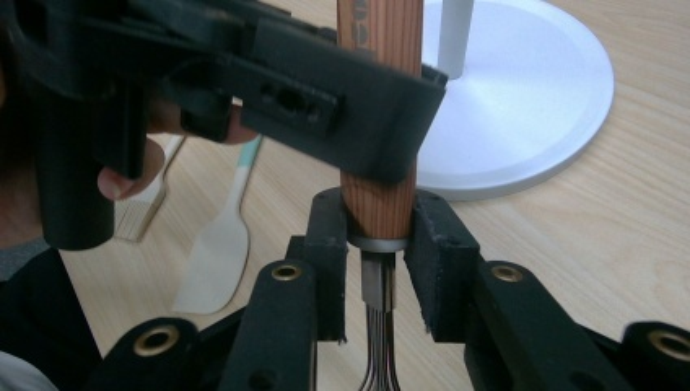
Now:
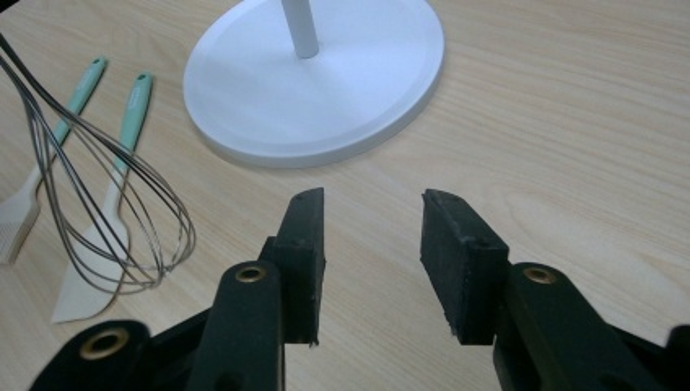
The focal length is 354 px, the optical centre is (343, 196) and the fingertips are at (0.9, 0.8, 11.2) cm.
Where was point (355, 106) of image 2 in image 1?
[502, 144]
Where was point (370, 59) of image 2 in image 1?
[522, 91]
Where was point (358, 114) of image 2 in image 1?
[506, 153]
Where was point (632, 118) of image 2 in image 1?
out of view
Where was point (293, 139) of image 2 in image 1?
[431, 168]
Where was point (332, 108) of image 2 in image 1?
[476, 141]
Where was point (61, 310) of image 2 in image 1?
[180, 300]
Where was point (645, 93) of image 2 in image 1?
out of view
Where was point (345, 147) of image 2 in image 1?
[488, 188]
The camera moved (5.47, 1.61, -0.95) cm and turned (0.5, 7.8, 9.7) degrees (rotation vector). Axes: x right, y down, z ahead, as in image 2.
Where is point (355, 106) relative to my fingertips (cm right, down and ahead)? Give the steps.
Match in image 1: (502, 144)
Lens distortion: small
Without the rotation = (502, 144) rotated by (-0.5, -7.8, -9.7) degrees = (437, 129)
Shift in x = 437 - 355 = 82 px
Pixels from centre = 437 - 343 = 94 px
Depth = (focal length · move right - pixels from centre · move ahead) / shift = (354 · 5.47 - 94 · (-0.95)) / 82 = (1936.38 - (-89.3)) / 82 = 2025.68 / 82 = 24.7 cm
Right of the camera = (x - centre x) · depth / focal length = (355 - 343) · 24.7 / 354 = 0.8 cm
Down from the camera = (y - centre y) · depth / focal length = (106 - 196) · 24.7 / 354 = -6.3 cm
Offset = (right, down, depth) - fingertips = (0.8, -6.3, 24.7) - (0.9, 0.8, 11.2) = (-0.1, -7.1, 13.5) cm
Is that point where the fingertips would close? no
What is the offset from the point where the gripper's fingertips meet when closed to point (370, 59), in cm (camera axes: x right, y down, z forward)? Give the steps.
Match in image 1: (522, 91)
Lens distortion: small
Without the rotation = (522, 91) rotated by (-0.5, -7.8, -9.7) degrees = (446, 77)
Shift in x = 446 - 370 = 76 px
Pixels from centre = 446 - 343 = 103 px
Depth = (focal length · move right - pixels from centre · move ahead) / shift = (354 · 5.47 - 103 · (-0.95)) / 76 = (1936.38 - (-97.85)) / 76 = 2034.23 / 76 = 26.8 cm
Right of the camera = (x - centre x) · depth / focal length = (370 - 343) · 26.8 / 354 = 2.0 cm
Down from the camera = (y - centre y) · depth / focal length = (59 - 196) · 26.8 / 354 = -10.4 cm
Offset = (right, down, depth) - fingertips = (2.0, -10.4, 26.8) - (0.9, 0.8, 11.2) = (1.1, -11.2, 15.6) cm
Is that point where the fingertips would close? no
